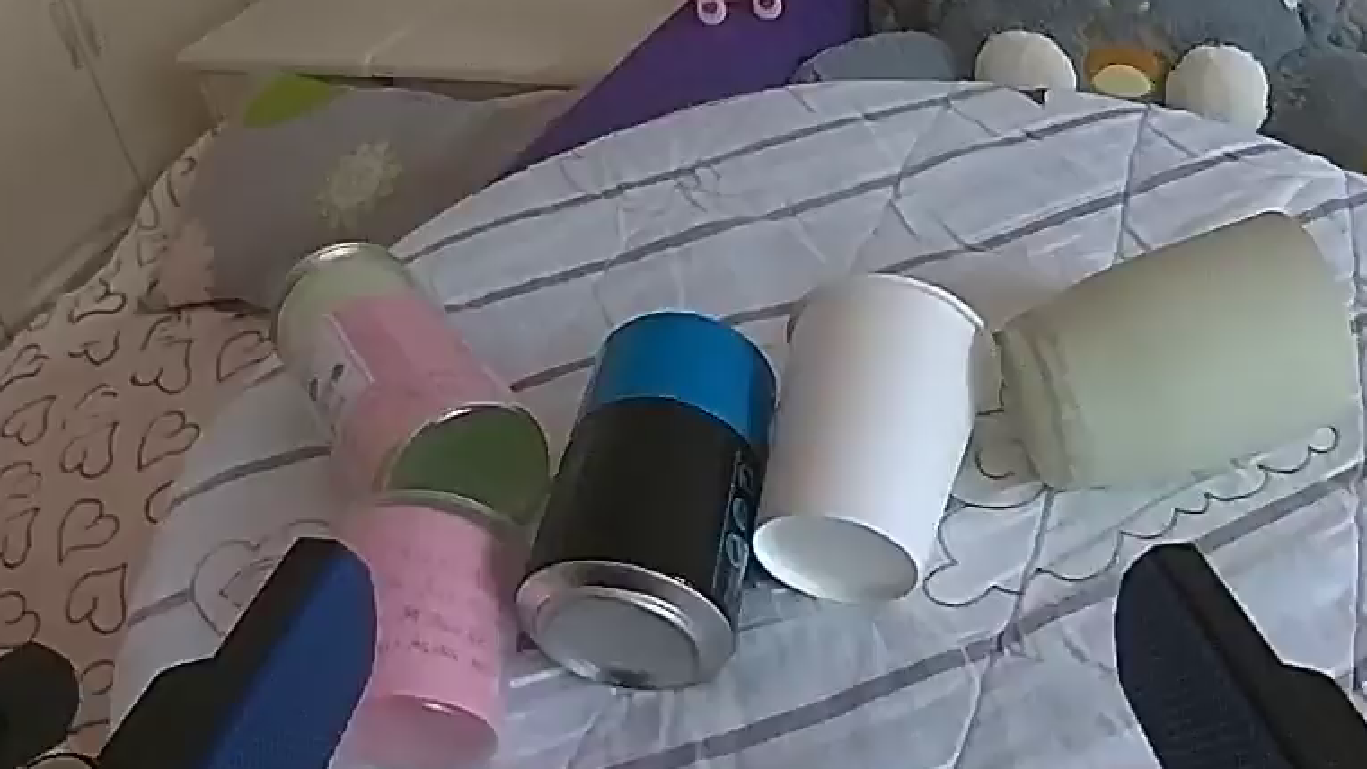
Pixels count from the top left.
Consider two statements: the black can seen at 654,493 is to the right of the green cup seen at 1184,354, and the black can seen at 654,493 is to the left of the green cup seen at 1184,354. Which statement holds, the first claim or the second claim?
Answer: the second claim
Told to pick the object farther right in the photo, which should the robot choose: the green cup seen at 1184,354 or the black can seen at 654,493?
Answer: the green cup
